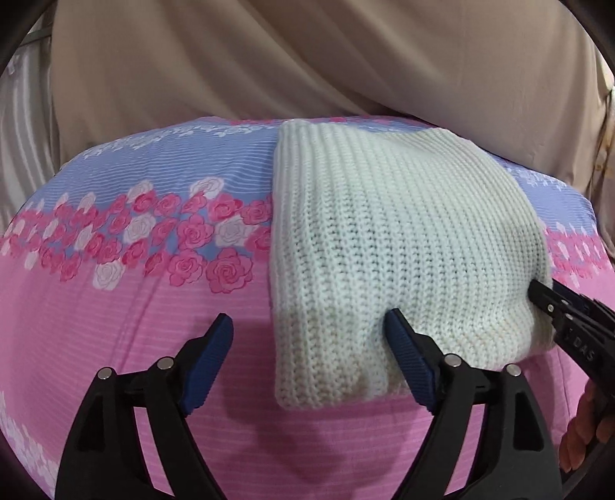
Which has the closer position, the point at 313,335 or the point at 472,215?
the point at 313,335

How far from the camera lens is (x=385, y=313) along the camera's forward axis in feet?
0.33

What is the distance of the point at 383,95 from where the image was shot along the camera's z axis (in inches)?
13.78

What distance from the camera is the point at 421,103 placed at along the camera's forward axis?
0.34 metres

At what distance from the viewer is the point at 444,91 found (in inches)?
11.62

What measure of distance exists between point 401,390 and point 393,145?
167 mm

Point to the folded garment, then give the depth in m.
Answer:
[404,246], 0.108 m

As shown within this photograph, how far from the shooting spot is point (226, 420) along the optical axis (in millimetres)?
96

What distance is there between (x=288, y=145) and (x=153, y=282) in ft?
0.49

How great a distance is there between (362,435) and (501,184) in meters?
0.20

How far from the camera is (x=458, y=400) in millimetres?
46

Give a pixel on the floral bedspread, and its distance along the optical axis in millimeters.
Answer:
(135, 308), 133 millimeters

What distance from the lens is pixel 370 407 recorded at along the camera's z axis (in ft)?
0.35

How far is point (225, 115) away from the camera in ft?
1.35

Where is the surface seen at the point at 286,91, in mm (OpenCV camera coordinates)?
(-38, -293, 368)

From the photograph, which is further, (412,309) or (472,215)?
(472,215)

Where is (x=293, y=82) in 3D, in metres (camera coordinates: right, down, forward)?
(-0.025, -0.303, 0.351)

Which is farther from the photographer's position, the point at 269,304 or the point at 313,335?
the point at 269,304

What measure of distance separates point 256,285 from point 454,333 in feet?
0.42
